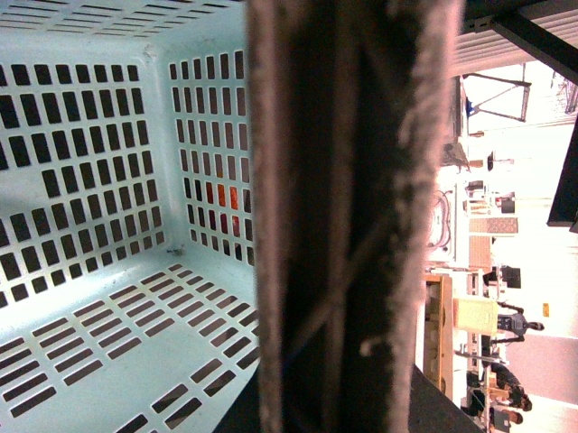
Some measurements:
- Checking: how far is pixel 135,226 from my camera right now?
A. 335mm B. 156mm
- A. 335mm
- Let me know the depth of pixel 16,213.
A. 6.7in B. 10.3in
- B. 10.3in
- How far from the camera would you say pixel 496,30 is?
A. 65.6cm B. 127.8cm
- A. 65.6cm
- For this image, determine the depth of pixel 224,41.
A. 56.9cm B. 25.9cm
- B. 25.9cm
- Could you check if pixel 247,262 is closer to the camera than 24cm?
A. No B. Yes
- A. No
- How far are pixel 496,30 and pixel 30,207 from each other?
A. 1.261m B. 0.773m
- B. 0.773m
